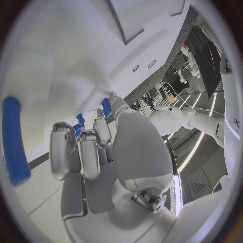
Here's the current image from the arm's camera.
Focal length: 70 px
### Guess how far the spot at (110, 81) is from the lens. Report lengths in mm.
approx. 103 mm

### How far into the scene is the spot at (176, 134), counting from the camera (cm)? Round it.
approx. 292 cm

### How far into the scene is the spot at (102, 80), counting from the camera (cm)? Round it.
approx. 9 cm

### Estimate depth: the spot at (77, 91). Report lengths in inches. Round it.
approx. 3 in

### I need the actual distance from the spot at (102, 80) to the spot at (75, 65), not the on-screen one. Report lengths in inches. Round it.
approx. 2 in

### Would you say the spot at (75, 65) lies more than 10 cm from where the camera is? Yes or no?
no

